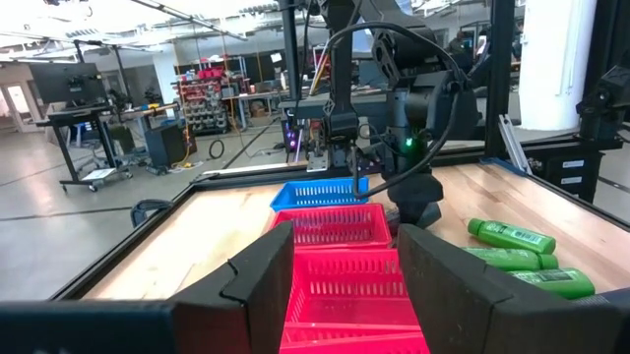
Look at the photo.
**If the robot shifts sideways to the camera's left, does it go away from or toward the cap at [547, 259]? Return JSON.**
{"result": "away from"}

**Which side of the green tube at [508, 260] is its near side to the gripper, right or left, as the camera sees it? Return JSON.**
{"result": "left"}

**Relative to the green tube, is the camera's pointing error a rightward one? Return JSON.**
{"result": "no"}

